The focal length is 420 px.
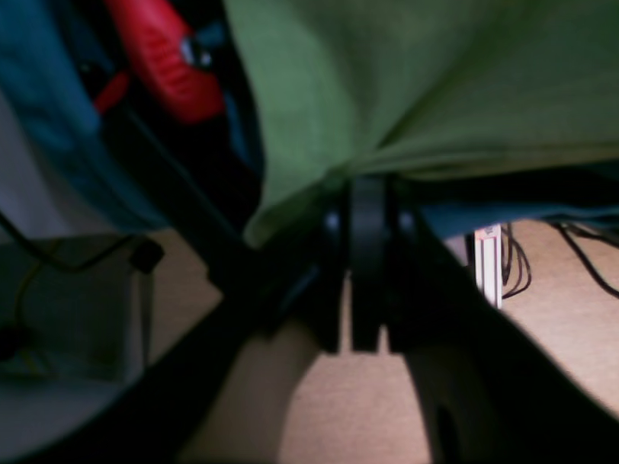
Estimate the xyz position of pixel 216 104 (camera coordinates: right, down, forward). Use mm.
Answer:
(-25, -36, 121)

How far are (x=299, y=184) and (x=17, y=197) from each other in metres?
0.111

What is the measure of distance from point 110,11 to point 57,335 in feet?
2.995

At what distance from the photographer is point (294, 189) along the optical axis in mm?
105

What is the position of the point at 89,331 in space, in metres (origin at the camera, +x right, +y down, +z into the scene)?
(-0.424, 0.197, 0.869)

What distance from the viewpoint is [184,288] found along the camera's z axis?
867 millimetres

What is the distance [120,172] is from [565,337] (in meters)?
1.158

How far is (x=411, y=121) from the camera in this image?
0.108m

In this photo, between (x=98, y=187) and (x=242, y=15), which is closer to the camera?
(x=242, y=15)

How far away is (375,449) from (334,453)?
10.8 cm

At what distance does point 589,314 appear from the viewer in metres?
0.971

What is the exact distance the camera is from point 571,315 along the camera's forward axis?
97.4 centimetres

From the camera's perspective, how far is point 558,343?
39.16 inches

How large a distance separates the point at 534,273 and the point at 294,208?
3.317 feet

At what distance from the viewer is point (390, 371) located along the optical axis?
99.2 cm

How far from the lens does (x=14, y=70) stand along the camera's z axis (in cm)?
12.0

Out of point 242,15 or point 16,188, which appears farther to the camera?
point 16,188

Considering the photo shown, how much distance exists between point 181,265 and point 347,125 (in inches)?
31.43

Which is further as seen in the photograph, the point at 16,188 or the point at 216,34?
the point at 16,188

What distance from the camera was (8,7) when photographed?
0.372 ft

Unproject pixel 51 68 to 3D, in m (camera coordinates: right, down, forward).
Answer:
(-0.067, -0.043, 0.119)
